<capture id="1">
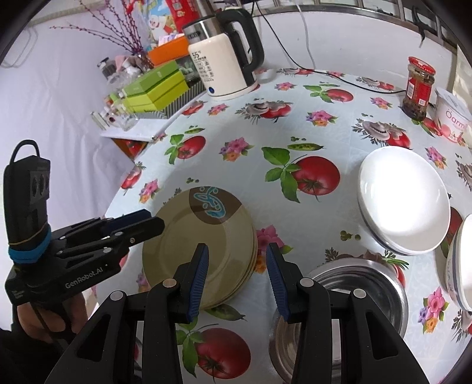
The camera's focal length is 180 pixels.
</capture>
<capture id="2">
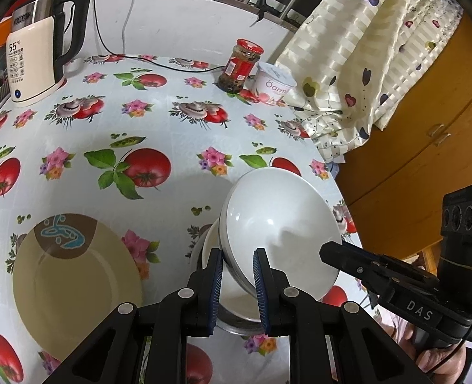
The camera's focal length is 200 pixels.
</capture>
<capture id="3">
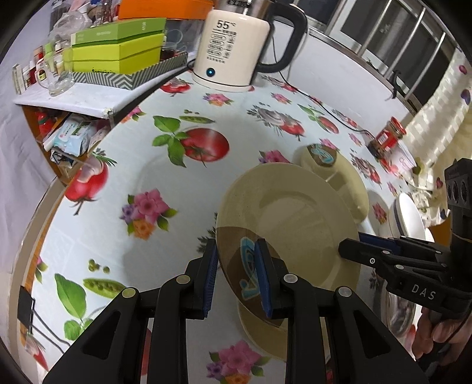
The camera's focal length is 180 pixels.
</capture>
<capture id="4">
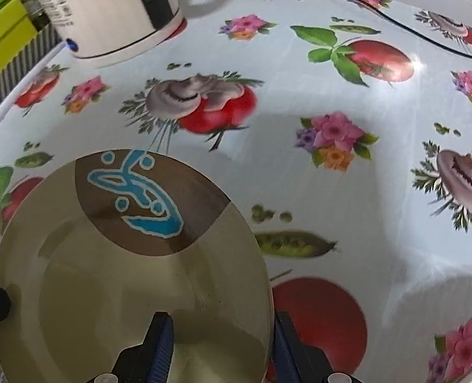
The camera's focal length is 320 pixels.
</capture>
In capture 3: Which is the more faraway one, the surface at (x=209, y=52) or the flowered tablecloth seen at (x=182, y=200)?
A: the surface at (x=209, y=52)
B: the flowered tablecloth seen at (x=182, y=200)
A
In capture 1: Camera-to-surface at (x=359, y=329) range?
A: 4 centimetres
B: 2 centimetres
A
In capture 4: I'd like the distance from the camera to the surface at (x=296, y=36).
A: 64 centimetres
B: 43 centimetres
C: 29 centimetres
C
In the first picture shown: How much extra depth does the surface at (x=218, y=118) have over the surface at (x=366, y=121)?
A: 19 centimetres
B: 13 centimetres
B
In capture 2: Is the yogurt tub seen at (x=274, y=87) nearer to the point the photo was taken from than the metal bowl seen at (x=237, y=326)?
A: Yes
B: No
B
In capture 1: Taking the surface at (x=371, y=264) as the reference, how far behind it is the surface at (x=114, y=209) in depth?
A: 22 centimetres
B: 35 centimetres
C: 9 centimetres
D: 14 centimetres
A
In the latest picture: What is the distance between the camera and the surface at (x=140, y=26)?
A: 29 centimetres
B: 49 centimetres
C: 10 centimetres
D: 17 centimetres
A
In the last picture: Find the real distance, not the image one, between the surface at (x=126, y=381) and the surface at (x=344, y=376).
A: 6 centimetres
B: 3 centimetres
A
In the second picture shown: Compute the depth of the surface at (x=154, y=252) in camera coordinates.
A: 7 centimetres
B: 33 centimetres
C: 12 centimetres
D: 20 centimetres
D
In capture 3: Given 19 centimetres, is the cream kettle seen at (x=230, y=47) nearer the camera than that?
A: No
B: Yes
A
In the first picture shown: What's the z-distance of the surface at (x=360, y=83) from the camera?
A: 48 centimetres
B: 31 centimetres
B
